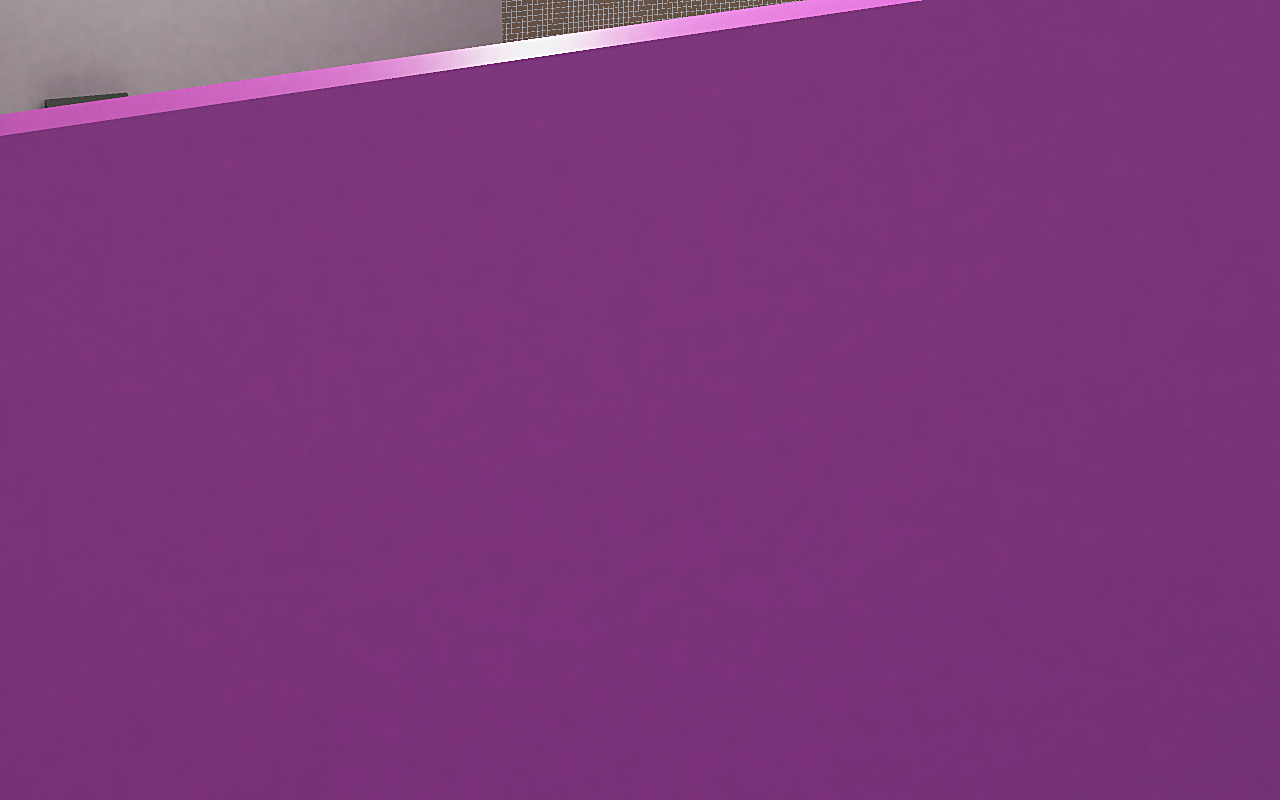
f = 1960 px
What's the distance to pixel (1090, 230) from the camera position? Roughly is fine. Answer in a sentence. It's 0.8m away.
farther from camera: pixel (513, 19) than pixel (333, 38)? yes
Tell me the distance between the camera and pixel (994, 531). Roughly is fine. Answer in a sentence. The camera is 0.8m from pixel (994, 531).
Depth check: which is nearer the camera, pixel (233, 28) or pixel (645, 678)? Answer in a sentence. The closer one is pixel (645, 678).
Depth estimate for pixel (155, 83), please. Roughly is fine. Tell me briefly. Approximately 1.4m.
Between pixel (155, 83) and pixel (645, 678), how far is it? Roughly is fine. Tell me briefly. Just about 0.8m.
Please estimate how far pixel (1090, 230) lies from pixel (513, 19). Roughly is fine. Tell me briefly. Somewhere around 4.1m.
